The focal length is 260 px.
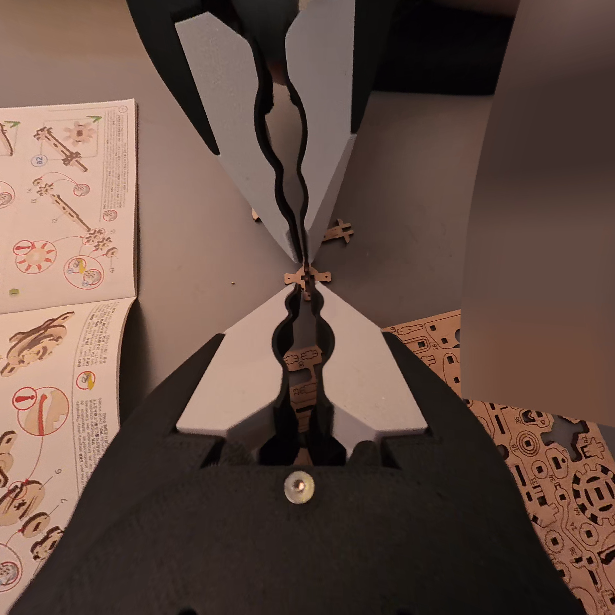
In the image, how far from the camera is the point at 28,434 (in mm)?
120

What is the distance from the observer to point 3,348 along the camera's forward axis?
5.09 inches

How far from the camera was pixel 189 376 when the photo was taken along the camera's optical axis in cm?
7.9

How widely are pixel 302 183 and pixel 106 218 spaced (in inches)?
5.24

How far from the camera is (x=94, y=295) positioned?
15.2cm

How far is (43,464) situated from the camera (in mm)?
119

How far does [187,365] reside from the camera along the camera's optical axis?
8.2 cm

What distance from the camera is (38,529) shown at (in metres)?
0.12

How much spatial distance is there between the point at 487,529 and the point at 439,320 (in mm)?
131

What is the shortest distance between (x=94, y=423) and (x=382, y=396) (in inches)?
5.35

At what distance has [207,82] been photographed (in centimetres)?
9.8

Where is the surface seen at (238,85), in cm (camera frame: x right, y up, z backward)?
(-2.6, 8.5, -9.8)

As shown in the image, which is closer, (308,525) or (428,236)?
(308,525)

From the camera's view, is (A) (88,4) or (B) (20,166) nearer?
(B) (20,166)

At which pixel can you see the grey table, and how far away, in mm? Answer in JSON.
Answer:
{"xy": [186, 186], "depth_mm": 176}

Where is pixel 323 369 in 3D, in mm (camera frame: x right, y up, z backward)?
(5, -19, -80)

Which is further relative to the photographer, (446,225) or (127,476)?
(446,225)

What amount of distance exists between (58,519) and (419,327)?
0.21 m

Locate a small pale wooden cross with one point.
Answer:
[307, 278]
